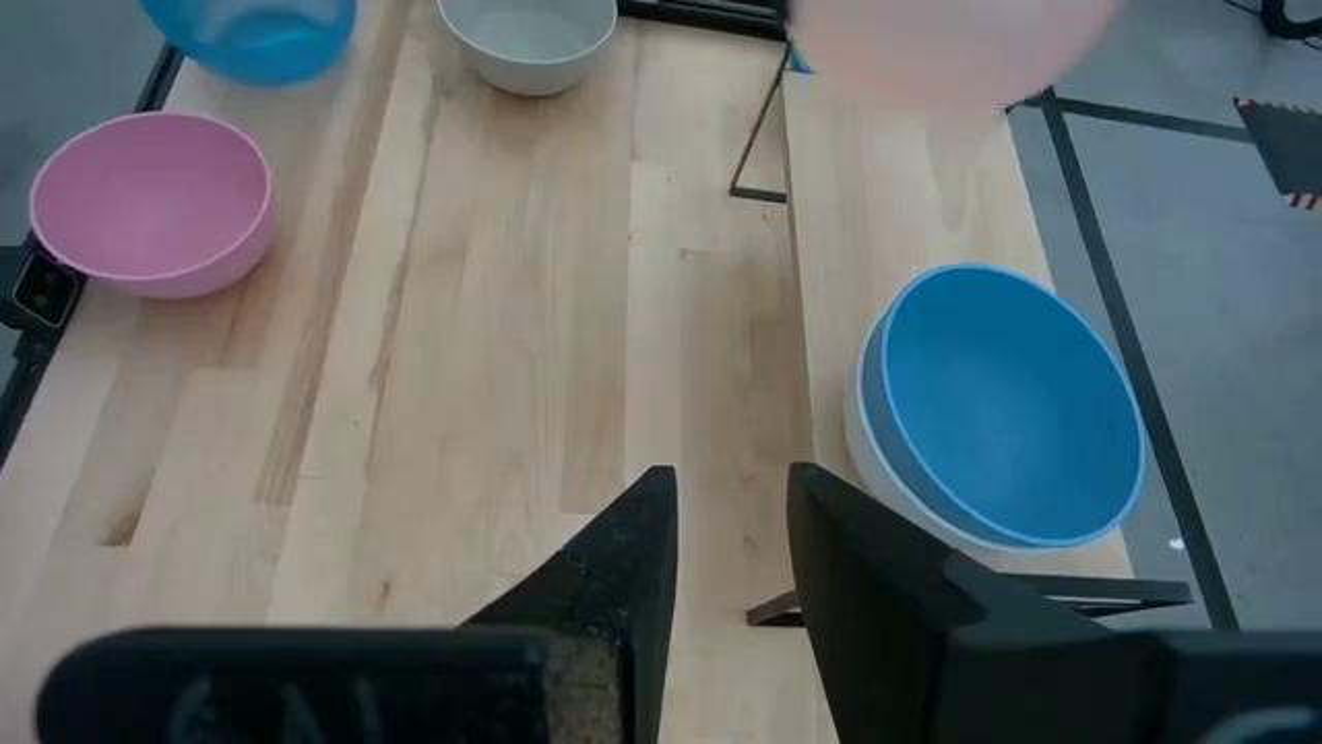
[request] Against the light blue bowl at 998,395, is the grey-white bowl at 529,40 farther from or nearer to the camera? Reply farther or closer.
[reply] Farther
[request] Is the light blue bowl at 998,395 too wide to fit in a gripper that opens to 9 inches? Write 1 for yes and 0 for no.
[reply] 0
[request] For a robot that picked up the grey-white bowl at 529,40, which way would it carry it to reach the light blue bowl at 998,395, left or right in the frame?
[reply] Right
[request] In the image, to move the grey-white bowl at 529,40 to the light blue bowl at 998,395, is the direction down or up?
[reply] Down
